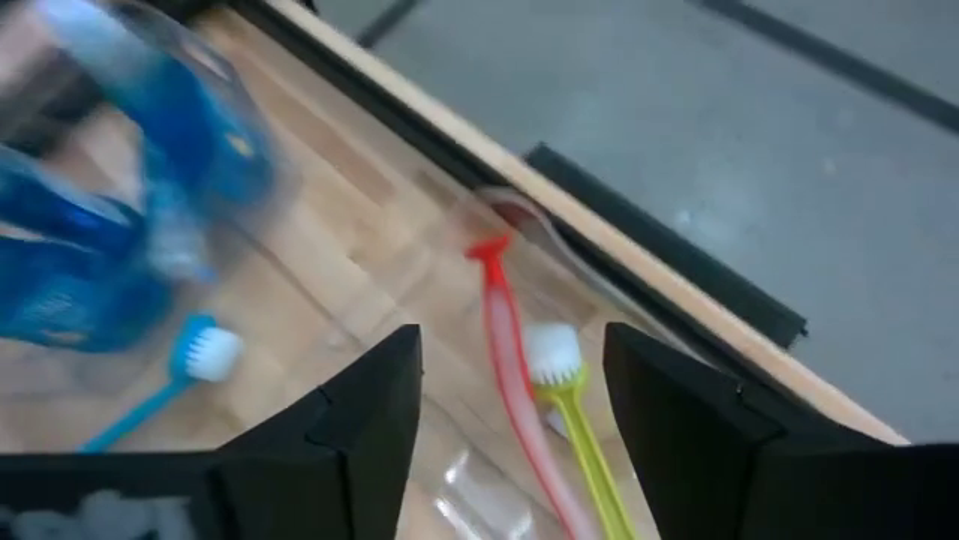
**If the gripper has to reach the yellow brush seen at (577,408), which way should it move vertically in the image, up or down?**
down

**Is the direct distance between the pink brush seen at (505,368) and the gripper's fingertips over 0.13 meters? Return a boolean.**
true

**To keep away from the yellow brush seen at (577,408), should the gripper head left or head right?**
left

